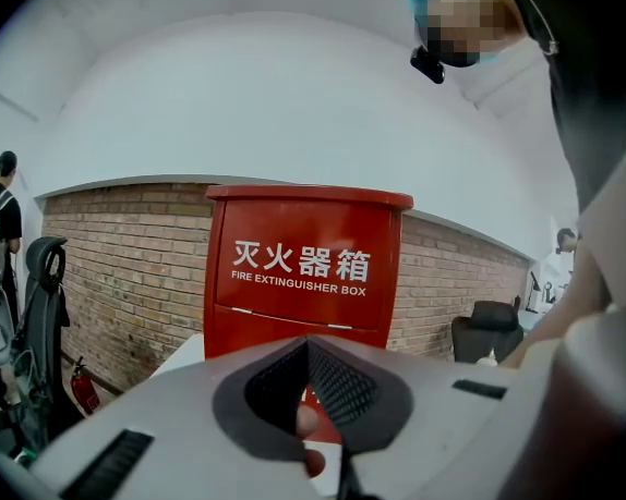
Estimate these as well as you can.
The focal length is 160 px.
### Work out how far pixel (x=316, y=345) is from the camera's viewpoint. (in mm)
About 95 mm

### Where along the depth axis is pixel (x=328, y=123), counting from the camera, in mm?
About 592 mm

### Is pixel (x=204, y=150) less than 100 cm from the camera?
Yes

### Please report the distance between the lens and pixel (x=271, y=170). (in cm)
About 55.7 cm

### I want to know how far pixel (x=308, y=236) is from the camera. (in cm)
About 25.2 cm

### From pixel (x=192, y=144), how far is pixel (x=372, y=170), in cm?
About 74.0 cm

